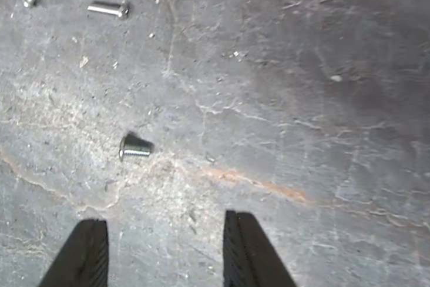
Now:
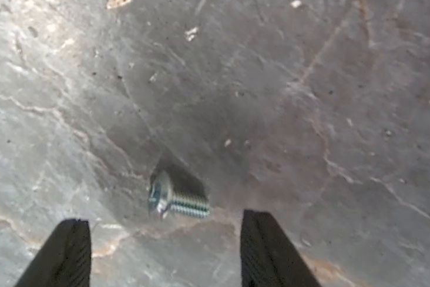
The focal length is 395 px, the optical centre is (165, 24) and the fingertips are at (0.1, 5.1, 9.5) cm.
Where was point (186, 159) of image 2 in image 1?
[134, 129]
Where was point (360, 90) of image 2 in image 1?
[196, 63]
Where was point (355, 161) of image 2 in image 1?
[211, 101]
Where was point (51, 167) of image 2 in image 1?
[76, 156]
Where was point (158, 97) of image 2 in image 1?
[111, 101]
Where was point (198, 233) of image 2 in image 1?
[154, 172]
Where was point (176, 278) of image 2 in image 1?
[154, 207]
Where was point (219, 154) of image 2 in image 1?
[148, 121]
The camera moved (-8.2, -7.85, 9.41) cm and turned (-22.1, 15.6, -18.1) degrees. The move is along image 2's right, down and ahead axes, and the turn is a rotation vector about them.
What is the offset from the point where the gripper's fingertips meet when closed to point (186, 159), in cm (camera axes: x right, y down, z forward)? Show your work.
Match in image 1: (134, 129)
Lens distortion: small
Without the rotation = (134, 129) rotated by (22.1, -15.6, 18.1) degrees = (14, -56)
Disparity in y = -56 − 159 = -215 px
Pixels from centre = -56 − 24 = -80 px
Depth = (focal length × move down − pixels from centre × move ahead) ÷ disparity = (395 × (-7.85) − (-80) × 9.41) ÷ (-215) = (-3100.75 − (-752.8)) ÷ (-215) = -2347.95 ÷ (-215) = 10.9 cm
Right of the camera ≈ 0.6 cm
Down from the camera ≈ 3.5 cm
Offset = (right, down, depth) − fingertips = (0.6, 3.5, 10.9) − (0.1, 5.1, 9.5) = (0.5, -1.6, 1.4) cm
Between the fingers? no
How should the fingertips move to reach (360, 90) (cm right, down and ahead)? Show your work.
Match in image 1: (196, 63)
Lens distortion: small
Without the rotation = (196, 63) rotated by (22.1, -15.6, 18.1) degrees = (98, -101)
Disparity in x = 98 − 360 = -262 px
Pixels from centre = 98 − 165 = -67 px
Depth = (focal length × move right − pixels from centre × move ahead) ÷ disparity = (395 × (-8.2) − (-67) × 9.41) ÷ (-262) = (-3239 − (-630.47)) ÷ (-262) = -2608.53 ÷ (-262) = 10.0 cm
Right of the camera = (x − centre x) × depth ÷ focal length = (360 − 165) × 10.0 ÷ 395 = 4.9 cm
Down from the camera = (y − centre y) × depth ÷ focal length = (90 − 24) × 10.0 ÷ 395 = 1.7 cm
Offset = (right, down, depth) − fingertips = (4.9, 1.7, 10.0) − (0.1, 5.1, 9.5) = (4.8, -3.4, 0.5) cm
Between the fingers? no
